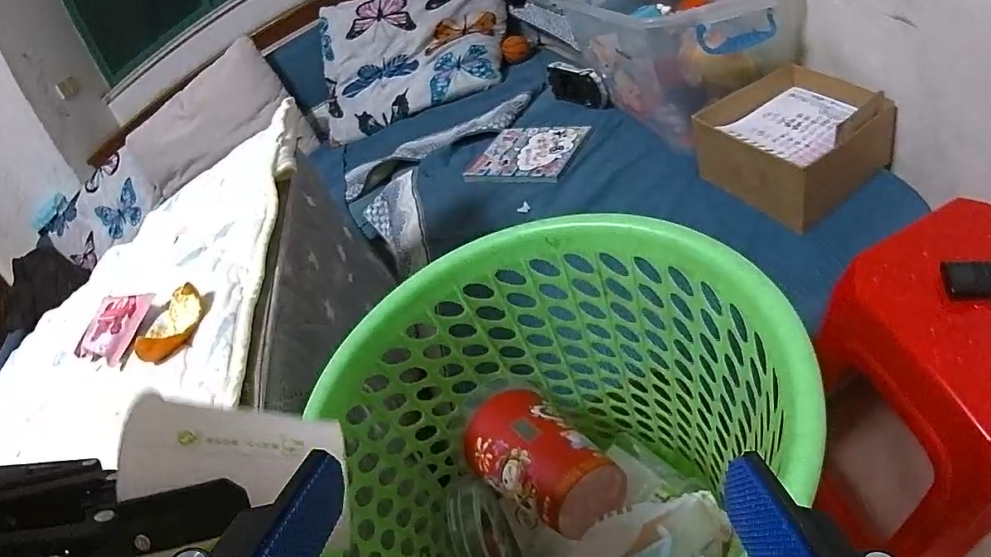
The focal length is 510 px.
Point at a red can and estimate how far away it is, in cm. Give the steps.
Pixel: (539, 462)
Opposite edges: (510, 500), (574, 429)
Span in pixels = sqrt((574 - 510)^2 + (500 - 429)^2) = 96 px
Physical span ≈ 6.1 cm
Distance = focal length * physical span / span in pixels = 510 * 6.1 / 96 = 32.4 cm
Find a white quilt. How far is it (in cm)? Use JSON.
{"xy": [215, 246], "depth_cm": 40.4}
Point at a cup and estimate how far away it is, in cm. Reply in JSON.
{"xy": [232, 445], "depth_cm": 14.4}
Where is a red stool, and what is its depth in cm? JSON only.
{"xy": [961, 379], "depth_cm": 31.6}
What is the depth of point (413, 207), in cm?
94.7
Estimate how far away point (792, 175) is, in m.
0.551
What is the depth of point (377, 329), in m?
0.306
